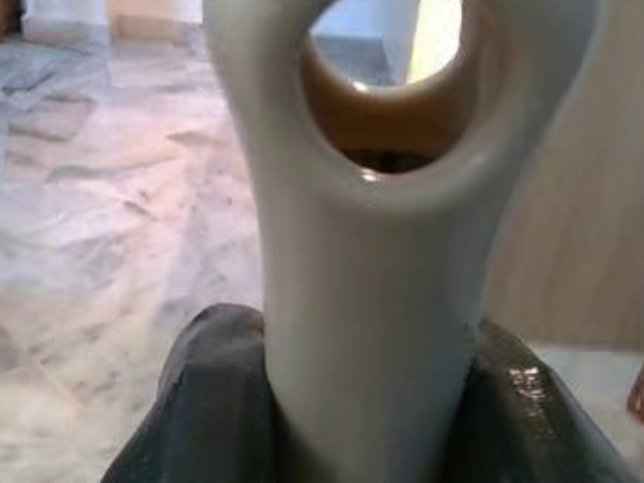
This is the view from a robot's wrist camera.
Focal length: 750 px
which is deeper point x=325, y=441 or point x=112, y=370 point x=112, y=370
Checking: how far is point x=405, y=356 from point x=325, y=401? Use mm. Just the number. 9
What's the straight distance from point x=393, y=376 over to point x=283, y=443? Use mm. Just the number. 14
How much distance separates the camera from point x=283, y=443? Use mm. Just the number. 74
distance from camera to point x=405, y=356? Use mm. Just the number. 68
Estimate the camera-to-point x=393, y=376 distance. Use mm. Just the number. 69
